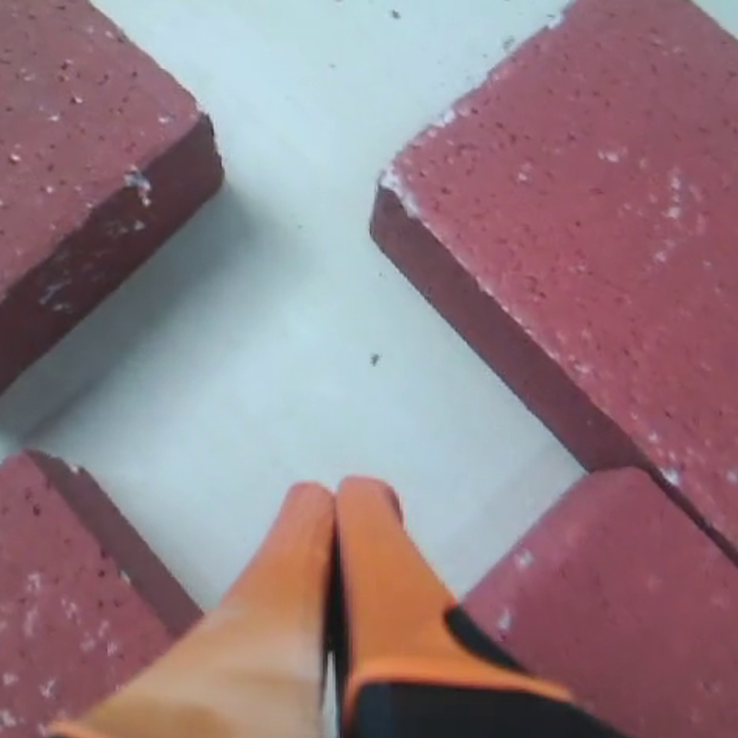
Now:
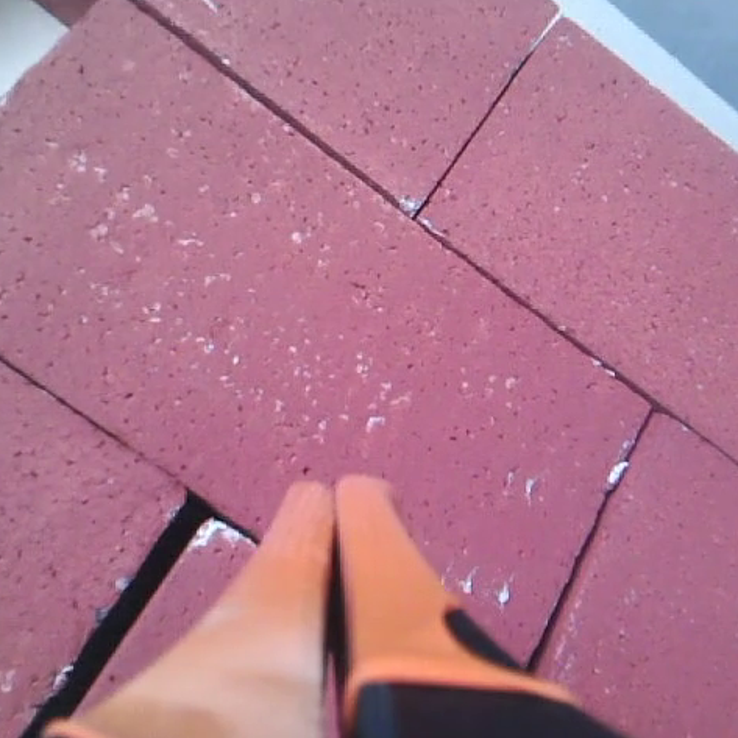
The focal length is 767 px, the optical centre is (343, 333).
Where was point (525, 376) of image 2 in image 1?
out of view
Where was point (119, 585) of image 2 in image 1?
out of view
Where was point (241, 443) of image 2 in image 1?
out of view
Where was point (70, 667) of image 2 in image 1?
out of view
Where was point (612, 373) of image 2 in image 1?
out of view
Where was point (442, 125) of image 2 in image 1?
out of view
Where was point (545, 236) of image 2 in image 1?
out of view
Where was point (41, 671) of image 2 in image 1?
out of view
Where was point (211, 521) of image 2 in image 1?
out of view
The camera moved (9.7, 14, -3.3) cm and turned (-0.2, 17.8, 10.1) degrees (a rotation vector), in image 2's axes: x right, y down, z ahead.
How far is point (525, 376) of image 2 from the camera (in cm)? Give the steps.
In image 1: out of view, so can't triangulate
Depth ≈ 26.7 cm
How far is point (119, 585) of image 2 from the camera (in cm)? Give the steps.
In image 1: out of view, so can't triangulate
Depth ≈ 21.5 cm
